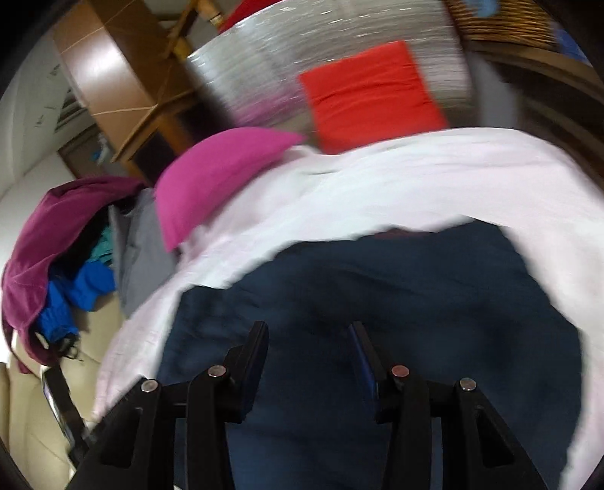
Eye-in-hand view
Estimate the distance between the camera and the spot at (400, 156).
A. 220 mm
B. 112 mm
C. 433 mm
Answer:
C.
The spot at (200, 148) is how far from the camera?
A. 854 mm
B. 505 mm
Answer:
B.
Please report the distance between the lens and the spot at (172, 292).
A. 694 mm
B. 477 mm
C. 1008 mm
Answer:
B.
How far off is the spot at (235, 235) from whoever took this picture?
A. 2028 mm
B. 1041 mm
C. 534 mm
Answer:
C.
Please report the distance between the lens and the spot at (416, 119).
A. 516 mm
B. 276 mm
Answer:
A.
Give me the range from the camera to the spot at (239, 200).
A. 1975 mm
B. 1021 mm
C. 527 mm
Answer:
C.
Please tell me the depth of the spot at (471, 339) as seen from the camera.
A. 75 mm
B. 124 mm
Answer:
B.
